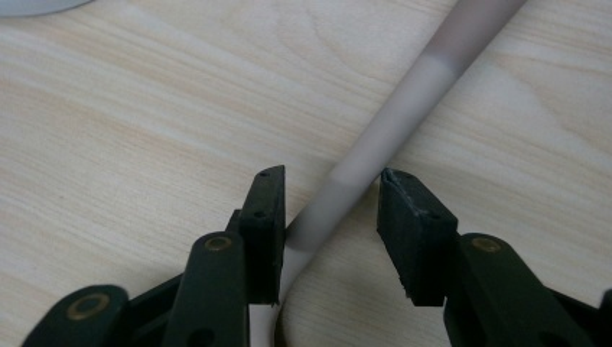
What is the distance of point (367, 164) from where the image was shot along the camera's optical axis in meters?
0.09

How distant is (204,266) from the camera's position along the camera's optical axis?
6.1 cm

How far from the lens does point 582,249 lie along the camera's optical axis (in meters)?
0.11

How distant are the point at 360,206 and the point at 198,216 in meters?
0.06

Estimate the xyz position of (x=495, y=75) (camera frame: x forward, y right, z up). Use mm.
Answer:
(110, 67, 34)

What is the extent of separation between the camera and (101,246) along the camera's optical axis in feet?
0.43

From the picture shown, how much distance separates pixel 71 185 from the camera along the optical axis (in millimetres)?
132

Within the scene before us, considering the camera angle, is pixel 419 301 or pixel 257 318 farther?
pixel 257 318

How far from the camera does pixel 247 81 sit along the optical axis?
122mm

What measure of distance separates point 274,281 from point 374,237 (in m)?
0.05

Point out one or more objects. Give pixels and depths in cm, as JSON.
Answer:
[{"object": "handle", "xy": [390, 138], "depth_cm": 8.9}]

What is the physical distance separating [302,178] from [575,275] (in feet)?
0.33

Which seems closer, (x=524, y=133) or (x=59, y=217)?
(x=524, y=133)

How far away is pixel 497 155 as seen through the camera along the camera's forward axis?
4.34 inches

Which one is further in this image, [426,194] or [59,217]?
[59,217]

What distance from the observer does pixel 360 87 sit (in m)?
0.12

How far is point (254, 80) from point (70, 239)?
4.07 inches

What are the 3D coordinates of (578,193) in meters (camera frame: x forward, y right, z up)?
(0.107, 0.094, -0.007)
